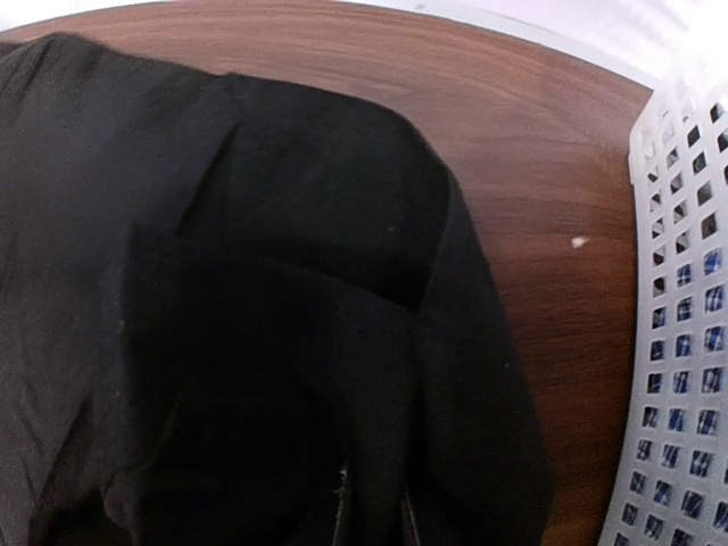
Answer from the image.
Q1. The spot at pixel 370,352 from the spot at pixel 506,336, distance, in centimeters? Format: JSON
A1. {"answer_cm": 4.1}

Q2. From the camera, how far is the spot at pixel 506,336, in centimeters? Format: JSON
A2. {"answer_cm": 10.8}

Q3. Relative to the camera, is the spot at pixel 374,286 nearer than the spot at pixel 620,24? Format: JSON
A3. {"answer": true}

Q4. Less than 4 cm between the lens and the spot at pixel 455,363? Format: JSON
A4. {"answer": false}

